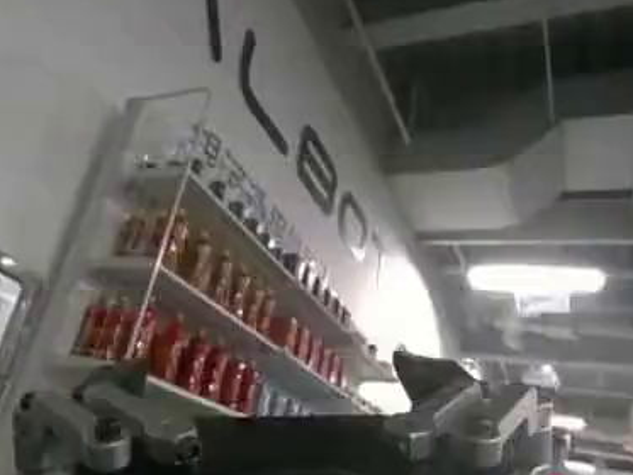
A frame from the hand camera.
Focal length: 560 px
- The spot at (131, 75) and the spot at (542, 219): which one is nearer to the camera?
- The spot at (131, 75) is nearer the lens.
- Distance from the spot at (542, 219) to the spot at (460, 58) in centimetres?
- Straight line: 185 cm.
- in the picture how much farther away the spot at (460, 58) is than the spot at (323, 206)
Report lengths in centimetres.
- It's 110 cm deeper.
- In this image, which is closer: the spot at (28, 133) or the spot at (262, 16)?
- The spot at (28, 133), by the look of it.
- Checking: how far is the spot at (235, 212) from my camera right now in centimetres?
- It's about 204 cm away.
